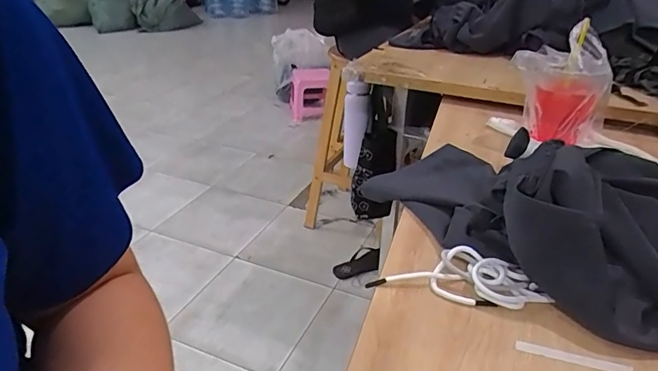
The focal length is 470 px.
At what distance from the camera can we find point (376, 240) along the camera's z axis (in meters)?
1.827

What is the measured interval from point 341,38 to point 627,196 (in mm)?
1147

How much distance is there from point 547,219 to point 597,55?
45.9 cm

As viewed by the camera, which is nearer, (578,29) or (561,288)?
(561,288)

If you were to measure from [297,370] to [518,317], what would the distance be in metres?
0.973

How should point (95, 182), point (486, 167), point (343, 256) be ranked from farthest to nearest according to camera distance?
point (343, 256) → point (486, 167) → point (95, 182)

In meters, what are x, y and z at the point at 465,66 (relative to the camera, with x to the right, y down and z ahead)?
(0.323, -0.280, 1.099)

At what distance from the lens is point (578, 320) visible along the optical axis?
1.517 ft

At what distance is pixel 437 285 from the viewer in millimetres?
508

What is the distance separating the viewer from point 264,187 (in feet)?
7.315

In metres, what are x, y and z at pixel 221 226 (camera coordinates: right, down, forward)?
(-0.442, 0.168, 1.942)

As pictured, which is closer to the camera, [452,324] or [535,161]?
[452,324]

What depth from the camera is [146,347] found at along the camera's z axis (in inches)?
11.49

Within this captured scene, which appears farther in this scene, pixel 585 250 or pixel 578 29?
pixel 578 29

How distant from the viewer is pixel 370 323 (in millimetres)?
459

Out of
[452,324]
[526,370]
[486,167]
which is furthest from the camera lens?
[486,167]

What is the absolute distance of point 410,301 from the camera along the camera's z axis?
19.62 inches

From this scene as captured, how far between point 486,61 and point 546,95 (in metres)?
0.392

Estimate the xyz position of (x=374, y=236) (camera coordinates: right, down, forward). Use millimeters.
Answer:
(181, 202, 1857)

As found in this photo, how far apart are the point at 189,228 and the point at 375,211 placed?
911 mm

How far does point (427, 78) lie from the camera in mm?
1012

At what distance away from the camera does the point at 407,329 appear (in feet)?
1.472

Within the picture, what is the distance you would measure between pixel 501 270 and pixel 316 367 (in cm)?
94.6
